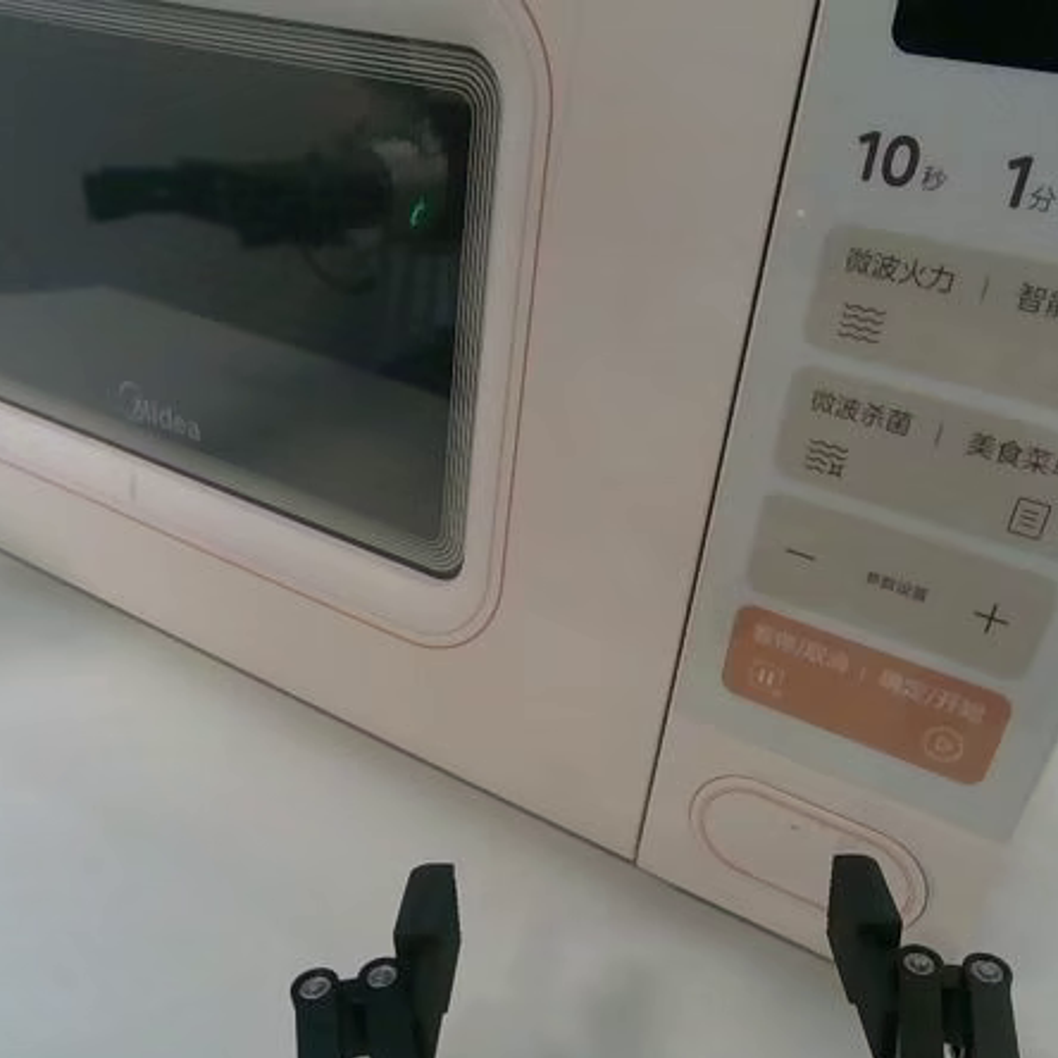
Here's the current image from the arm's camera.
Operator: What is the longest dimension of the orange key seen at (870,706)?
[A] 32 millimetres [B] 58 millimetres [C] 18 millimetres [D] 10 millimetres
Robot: B
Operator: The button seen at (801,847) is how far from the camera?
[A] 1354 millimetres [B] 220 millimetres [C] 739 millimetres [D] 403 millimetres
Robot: B
